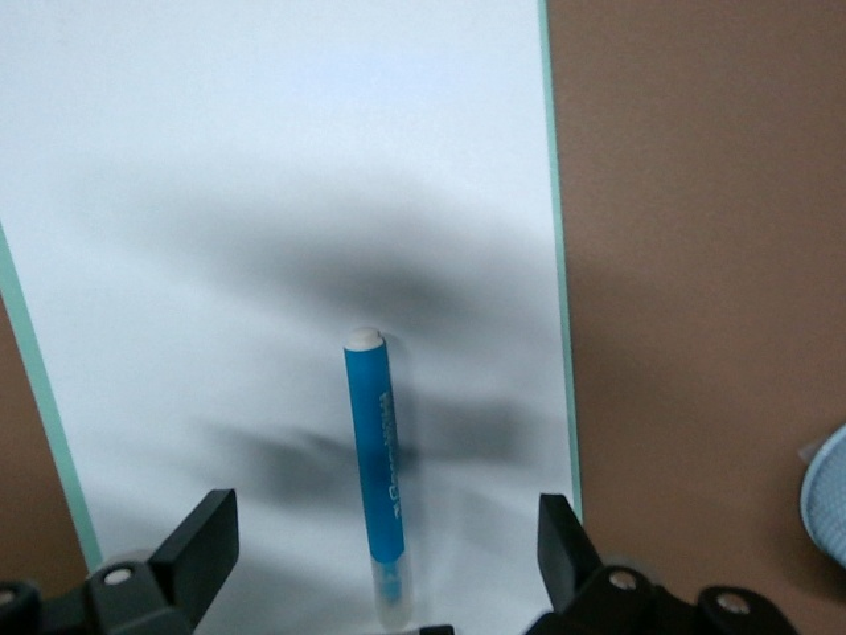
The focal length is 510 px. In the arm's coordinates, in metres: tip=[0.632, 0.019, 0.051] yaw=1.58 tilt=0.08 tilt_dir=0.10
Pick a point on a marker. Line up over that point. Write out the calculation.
Marker: pixel (377, 457)
Spot straight below the gripper: (397, 448)
Gap right in the picture ≈ -0.008 m
Gap up in the picture ≈ -0.002 m
Picture right, in the arm's axes = (cos(yaw), sin(yaw)) = (cos(1.58), sin(1.58)) = (-0.009, 1.000)
Picture up, in the arm's axes = (-sin(yaw), cos(yaw)) = (-1.000, -0.009)
Move = gap right × picture right + gap up × picture up = -0.008 × (-0.009, 1.000) + (-0.002) × (-1.000, -0.009) = (0.002, -0.008) m
Target = tip + move = (0.632, 0.019) + (0.002, -0.008) = (0.634, 0.011) m
Distance to move = √(0.002² + (-0.008)²) = 0.008 m
Lined up already (within 0.02 m)? 0.008 < 0.02, so yes
